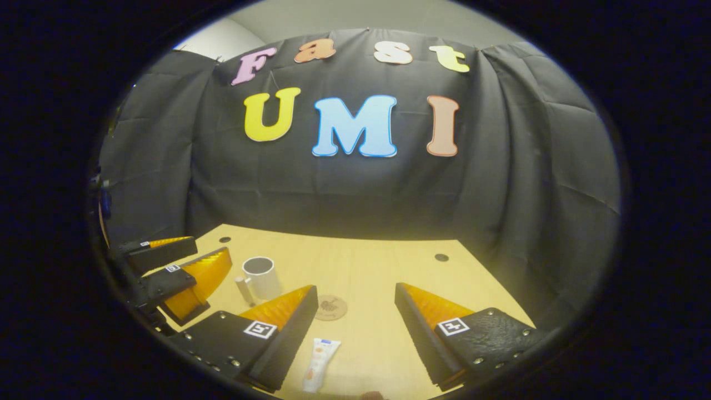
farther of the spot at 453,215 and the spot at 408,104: spot at 453,215
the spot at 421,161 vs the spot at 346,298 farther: spot at 421,161
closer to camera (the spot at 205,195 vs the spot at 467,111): spot at 467,111
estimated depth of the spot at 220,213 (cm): 84.3
